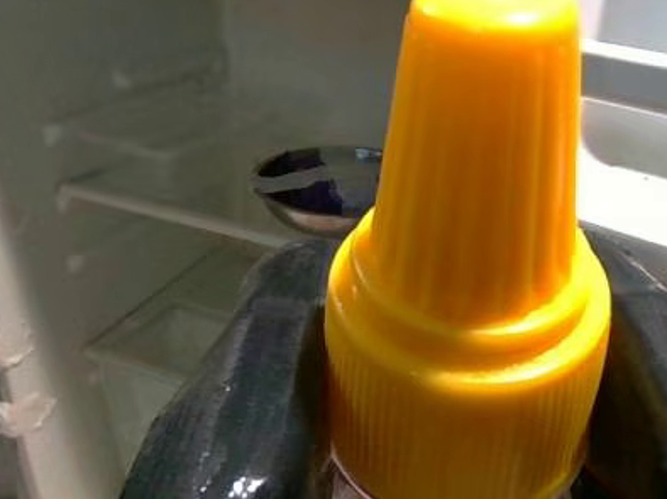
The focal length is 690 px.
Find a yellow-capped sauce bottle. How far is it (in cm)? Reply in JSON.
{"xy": [466, 313], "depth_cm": 6.0}
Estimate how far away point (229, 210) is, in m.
0.569
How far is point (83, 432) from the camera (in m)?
0.704
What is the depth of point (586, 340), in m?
0.063
